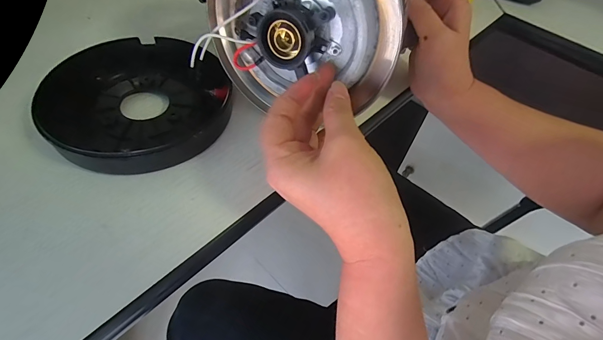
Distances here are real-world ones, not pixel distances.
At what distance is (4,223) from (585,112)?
0.645 m

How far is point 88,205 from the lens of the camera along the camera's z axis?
0.712ft

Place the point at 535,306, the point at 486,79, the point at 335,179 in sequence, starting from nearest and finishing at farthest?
the point at 335,179, the point at 535,306, the point at 486,79

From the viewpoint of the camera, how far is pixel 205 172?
24.2 centimetres

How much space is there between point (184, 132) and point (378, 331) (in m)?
0.197

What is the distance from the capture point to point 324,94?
0.744 ft

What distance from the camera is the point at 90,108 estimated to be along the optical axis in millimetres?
255

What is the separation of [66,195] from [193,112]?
0.353 ft

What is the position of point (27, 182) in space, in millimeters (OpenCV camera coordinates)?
(-194, 9, 227)

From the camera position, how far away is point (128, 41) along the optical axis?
0.294 metres

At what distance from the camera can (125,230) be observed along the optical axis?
0.690ft

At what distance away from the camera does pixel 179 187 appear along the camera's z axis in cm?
23.2

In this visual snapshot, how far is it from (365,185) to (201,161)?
0.450 feet

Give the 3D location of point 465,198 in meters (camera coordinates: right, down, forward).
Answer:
(0.389, 0.067, 0.758)

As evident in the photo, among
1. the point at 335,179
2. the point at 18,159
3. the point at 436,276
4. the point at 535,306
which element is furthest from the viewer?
the point at 436,276

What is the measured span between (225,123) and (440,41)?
18.9 cm

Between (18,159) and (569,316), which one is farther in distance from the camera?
(18,159)

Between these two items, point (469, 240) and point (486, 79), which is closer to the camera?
point (469, 240)

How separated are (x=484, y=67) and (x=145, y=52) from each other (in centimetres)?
48.0

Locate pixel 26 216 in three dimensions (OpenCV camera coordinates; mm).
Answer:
(-184, 31, 213)

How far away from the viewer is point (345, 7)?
208 mm

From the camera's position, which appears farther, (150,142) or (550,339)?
(150,142)

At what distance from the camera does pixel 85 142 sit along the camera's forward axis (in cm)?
23.9
